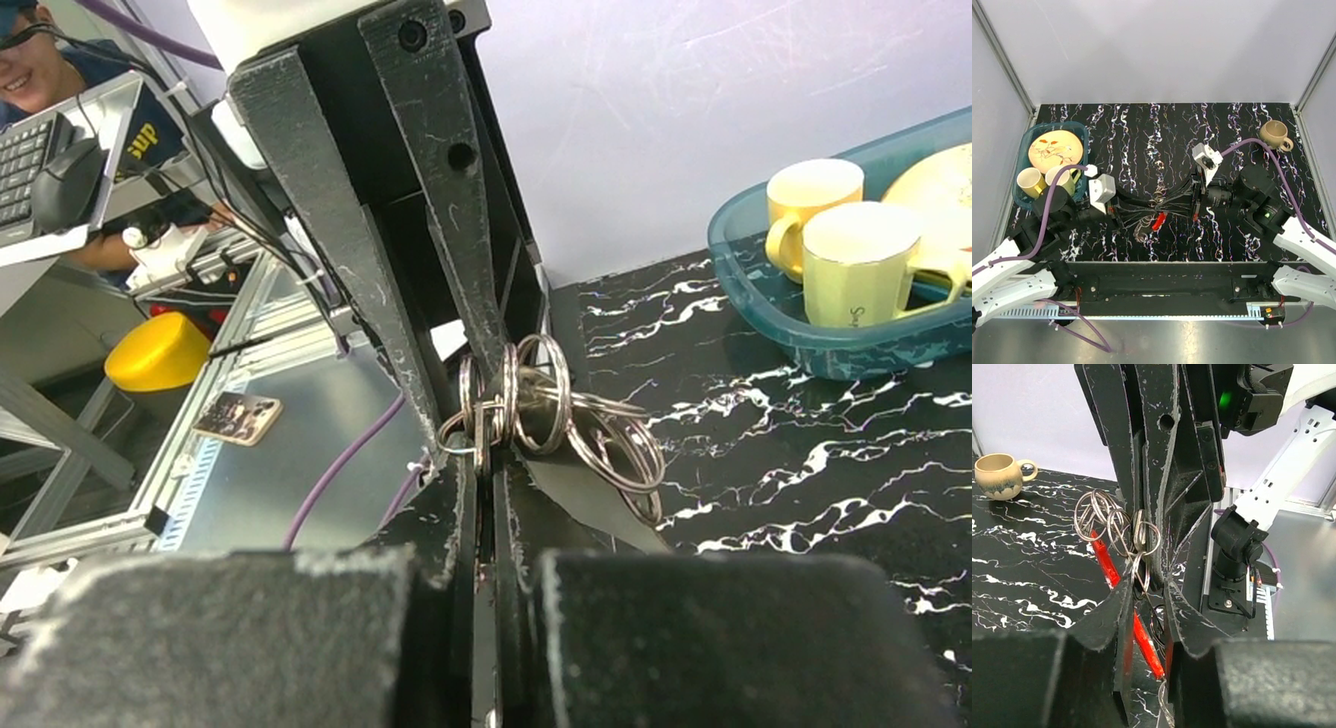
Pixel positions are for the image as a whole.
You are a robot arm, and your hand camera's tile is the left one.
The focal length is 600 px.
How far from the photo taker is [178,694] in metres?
0.030

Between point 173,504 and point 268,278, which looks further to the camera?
point 268,278

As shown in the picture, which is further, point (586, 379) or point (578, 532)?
point (586, 379)

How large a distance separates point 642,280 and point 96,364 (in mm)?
3129

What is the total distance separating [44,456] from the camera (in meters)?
2.170

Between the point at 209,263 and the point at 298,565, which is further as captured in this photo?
the point at 209,263

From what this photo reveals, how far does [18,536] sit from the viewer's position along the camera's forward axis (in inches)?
72.90

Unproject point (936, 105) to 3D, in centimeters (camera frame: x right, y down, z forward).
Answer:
(49.0, -29.3, 64.9)

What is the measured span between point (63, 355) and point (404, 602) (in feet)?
11.760

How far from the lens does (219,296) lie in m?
1.324

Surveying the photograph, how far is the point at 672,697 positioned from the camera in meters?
0.030

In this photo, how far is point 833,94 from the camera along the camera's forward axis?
0.644 m

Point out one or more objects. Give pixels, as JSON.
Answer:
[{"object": "rings", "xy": [600, 433]}]

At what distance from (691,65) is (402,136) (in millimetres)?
583

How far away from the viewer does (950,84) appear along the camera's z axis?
0.633 meters

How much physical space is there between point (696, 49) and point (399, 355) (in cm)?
61.5

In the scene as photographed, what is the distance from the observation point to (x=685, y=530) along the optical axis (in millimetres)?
480

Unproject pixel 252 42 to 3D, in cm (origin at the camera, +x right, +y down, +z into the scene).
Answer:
(-6.4, -8.8, 15.7)
